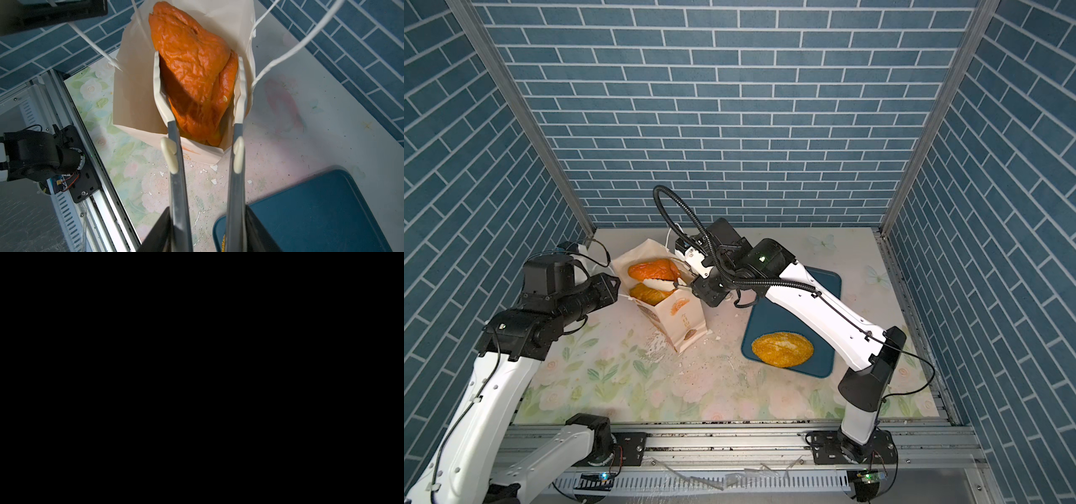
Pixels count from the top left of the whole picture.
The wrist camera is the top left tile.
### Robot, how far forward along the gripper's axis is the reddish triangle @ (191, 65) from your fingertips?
3.4 inches

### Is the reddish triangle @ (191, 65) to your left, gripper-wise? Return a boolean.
true

